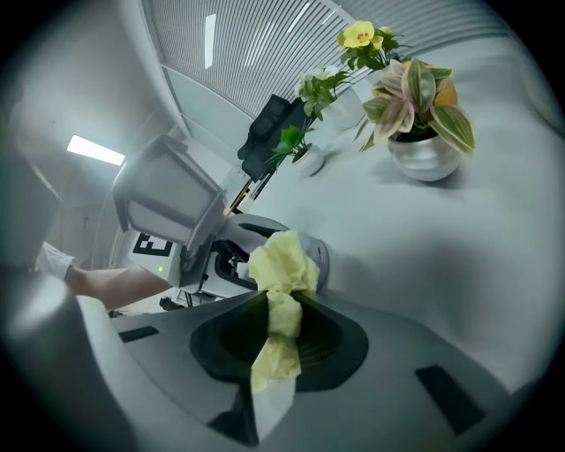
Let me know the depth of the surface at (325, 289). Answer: Roughly 4.4in
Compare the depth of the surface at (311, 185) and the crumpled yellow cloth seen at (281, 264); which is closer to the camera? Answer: The crumpled yellow cloth seen at (281, 264)
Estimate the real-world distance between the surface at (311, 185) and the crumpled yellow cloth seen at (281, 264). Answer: Roughly 6.9in
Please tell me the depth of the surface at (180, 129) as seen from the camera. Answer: Roughly 90.9in
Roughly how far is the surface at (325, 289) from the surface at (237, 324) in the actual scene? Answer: Roughly 3.3in
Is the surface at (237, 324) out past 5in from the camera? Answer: No
